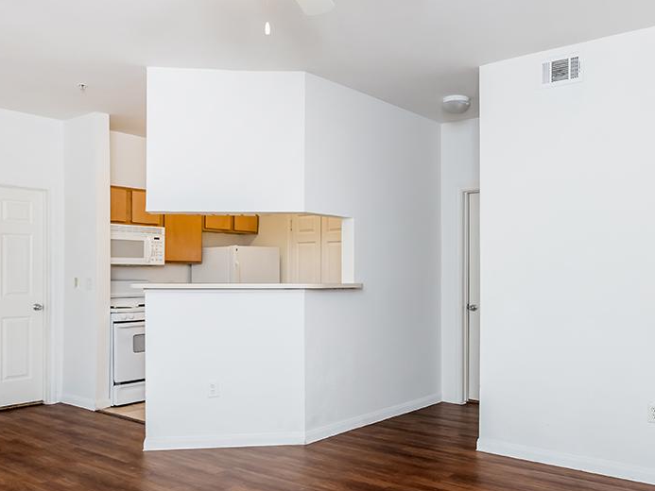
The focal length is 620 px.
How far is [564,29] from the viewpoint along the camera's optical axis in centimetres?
378

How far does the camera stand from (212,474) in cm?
367

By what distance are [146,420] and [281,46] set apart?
268cm

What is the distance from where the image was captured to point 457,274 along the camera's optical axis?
5.86 meters

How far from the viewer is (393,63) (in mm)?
4382

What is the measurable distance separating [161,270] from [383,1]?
415 cm

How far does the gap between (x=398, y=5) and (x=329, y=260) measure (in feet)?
11.3

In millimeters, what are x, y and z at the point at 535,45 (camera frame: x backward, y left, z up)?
(-4039, -1330, 1270)

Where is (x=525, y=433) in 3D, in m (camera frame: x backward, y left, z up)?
(-4.08, -1.33, -1.27)

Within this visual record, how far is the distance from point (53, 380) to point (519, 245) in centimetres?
449

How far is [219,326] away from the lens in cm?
438

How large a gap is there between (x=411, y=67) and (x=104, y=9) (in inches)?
80.9

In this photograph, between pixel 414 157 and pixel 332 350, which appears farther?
pixel 414 157

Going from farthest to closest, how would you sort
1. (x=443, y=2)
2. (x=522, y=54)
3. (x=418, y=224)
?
1. (x=418, y=224)
2. (x=522, y=54)
3. (x=443, y=2)

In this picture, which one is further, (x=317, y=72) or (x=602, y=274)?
(x=317, y=72)

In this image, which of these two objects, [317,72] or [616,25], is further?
[317,72]

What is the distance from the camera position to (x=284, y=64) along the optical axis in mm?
4417

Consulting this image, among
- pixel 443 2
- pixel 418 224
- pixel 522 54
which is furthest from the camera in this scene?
pixel 418 224

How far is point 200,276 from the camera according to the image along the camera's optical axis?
685cm

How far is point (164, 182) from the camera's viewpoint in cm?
451

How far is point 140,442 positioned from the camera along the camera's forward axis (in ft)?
14.6

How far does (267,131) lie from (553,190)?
6.67 ft

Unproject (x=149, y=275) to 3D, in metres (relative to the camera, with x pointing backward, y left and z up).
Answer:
(-6.55, 1.88, -0.32)
